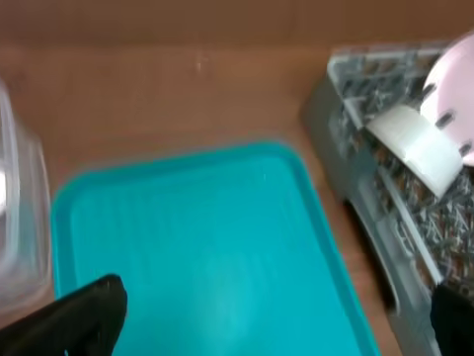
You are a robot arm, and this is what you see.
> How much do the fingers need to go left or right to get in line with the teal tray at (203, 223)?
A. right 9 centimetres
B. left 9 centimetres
B
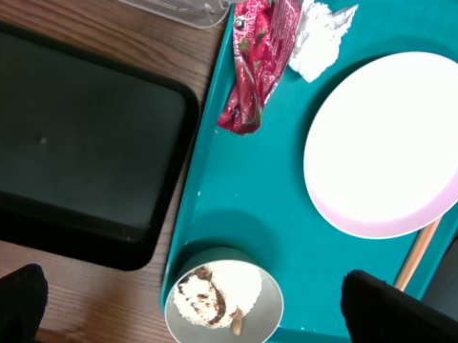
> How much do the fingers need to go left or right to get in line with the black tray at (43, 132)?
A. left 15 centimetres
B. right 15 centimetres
A
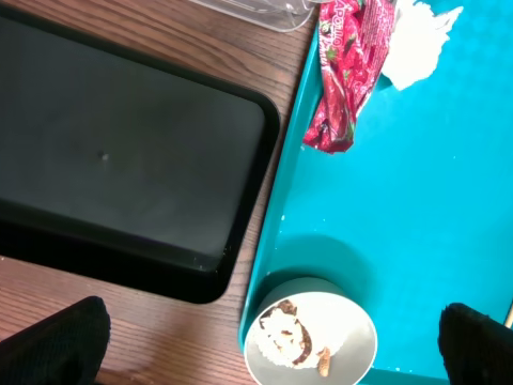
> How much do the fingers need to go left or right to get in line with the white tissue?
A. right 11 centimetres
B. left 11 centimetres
A
